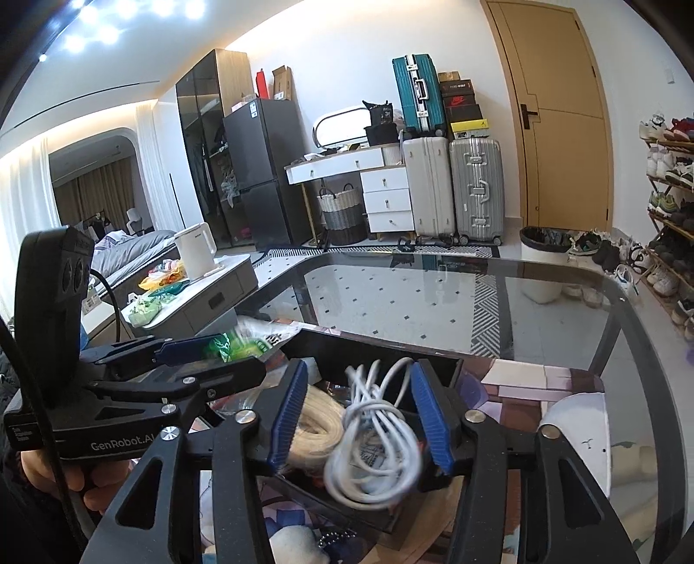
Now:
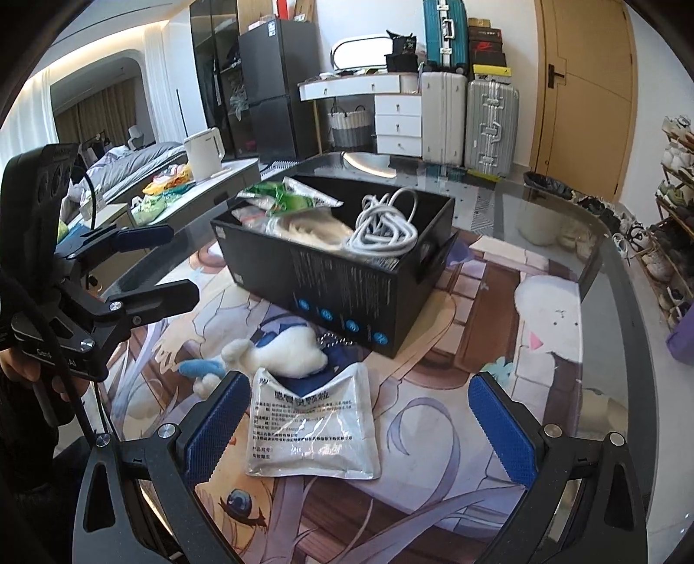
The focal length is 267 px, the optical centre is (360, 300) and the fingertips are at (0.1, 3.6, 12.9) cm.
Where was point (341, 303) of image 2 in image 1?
[334, 522]
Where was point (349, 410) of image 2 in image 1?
out of view
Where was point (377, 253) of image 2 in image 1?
[369, 506]
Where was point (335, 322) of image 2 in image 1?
[333, 523]
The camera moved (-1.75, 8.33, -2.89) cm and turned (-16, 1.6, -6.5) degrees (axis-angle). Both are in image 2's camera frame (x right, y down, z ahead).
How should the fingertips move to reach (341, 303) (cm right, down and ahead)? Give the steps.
Match in image 1: (334, 522)
Lens distortion: too large to triangulate
Depth by eye ≈ 16.8 cm
Right of the camera = (x - centre x) · depth / focal length = (341 - 360) · 16.8 / 267 = -1.2 cm
Down from the camera = (y - centre y) · depth / focal length = (303 - 300) · 16.8 / 267 = 0.2 cm
Offset = (right, down, depth) - fingertips = (-1.2, 0.2, 16.8) - (0.1, 3.6, 12.9) = (-1.3, -3.4, 3.9) cm
If I closed now, would that point be between the fingertips? no
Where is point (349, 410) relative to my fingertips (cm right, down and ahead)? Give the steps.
Match in image 1: out of view, so can't triangulate
Depth by eye ≈ 14.1 cm
Right of the camera ≈ -0.6 cm
Down from the camera ≈ 6.2 cm
Offset = (right, down, depth) - fingertips = (-0.6, 6.2, 14.1) - (0.1, 3.6, 12.9) = (-0.7, 2.6, 1.2) cm
If I closed now, would that point be between the fingertips? no
